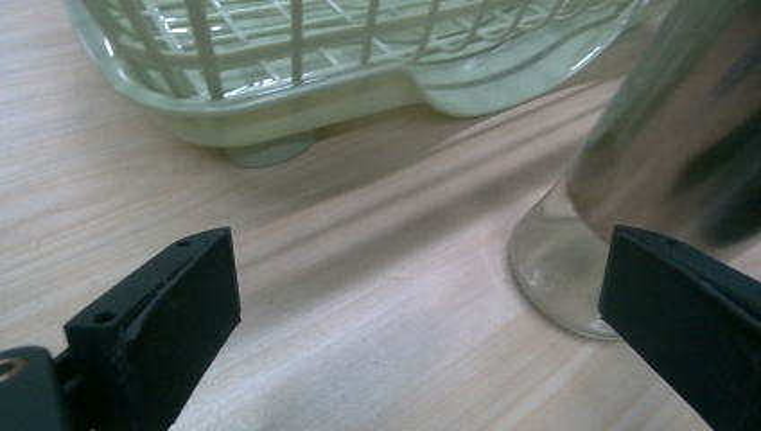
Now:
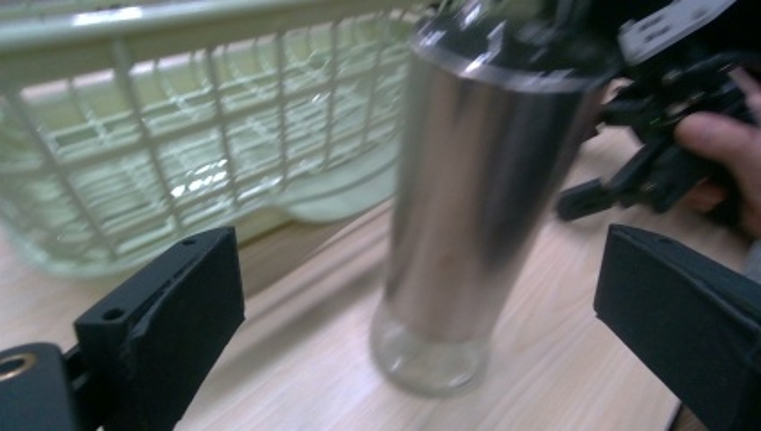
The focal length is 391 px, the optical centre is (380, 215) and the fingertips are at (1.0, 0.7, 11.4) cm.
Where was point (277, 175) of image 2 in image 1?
[420, 31]
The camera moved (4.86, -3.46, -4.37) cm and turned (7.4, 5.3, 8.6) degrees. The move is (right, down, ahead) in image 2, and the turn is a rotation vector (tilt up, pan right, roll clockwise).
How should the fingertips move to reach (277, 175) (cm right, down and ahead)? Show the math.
Same point in image 1: (420, 31)
Lens distortion: small
Without the rotation = (420, 31) rotated by (-7.4, -5.3, -8.6) degrees = (360, 89)
Shift in y = 89 - 175 = -86 px
Pixels from centre = 89 - 215 = -126 px
Depth = (focal length × move down - pixels from centre × move ahead) / shift = (391 × (-3.46) - (-126) × (-4.37)) / (-86) = (-1352.86 - 550.62) / (-86) = -1903.48 / (-86) = 22.1 cm
Right of the camera = (x - centre x) × depth / focal length = (277 - 380) × 22.1 / 391 = -5.8 cm
Down from the camera = (y - centre y) × depth / focal length = (175 - 215) × 22.1 / 391 = -2.3 cm
From the fingertips = (right, down, depth) - fingertips = (-5.8, -2.3, 22.1) - (1.0, 0.7, 11.4) = (-6.8, -3.0, 10.7) cm
Between the fingers? no
